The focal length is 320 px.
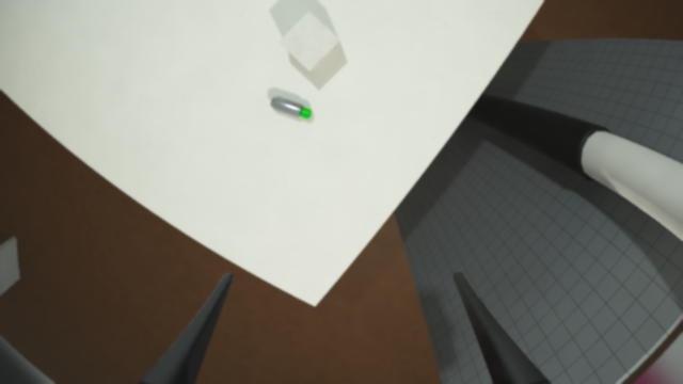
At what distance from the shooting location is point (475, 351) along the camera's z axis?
511mm

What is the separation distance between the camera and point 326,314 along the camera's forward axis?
1.588 metres

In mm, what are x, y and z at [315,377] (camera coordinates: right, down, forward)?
(-165, 1170, 1803)

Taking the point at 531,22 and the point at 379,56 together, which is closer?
the point at 379,56

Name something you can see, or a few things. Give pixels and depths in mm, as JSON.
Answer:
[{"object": "plug", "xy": [290, 108], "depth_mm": 381}, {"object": "block", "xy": [310, 42], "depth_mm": 324}]

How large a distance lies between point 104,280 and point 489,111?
7.096ft

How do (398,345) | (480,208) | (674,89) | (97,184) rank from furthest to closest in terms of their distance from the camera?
(398,345) → (97,184) → (480,208) → (674,89)

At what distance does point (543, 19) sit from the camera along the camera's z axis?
103.3 centimetres

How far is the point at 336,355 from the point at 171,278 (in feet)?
3.388

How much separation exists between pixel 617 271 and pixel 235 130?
0.581 metres

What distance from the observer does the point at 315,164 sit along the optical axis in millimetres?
427

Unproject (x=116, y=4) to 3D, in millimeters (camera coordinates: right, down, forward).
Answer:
(-331, -276, 336)

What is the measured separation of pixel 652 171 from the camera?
0.819 ft

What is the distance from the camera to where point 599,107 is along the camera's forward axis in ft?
1.668

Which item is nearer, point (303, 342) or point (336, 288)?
point (336, 288)

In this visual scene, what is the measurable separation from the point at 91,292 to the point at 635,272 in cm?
253.2

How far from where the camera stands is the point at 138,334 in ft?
5.711

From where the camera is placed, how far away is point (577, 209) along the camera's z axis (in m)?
0.467
